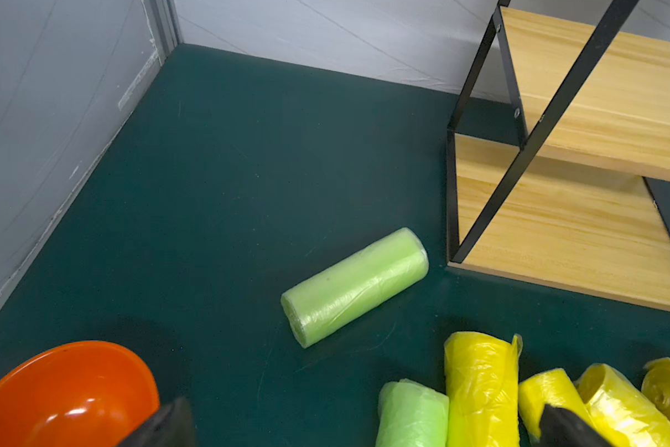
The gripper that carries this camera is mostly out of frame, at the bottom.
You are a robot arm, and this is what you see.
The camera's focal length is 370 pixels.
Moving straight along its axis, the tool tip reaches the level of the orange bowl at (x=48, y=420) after 106mm.
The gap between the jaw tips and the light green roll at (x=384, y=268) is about 247mm.
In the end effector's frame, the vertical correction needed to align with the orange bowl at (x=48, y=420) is 142mm down.
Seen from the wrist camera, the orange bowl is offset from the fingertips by 217mm to the left.
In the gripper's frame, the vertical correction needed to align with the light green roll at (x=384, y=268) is 104mm down.
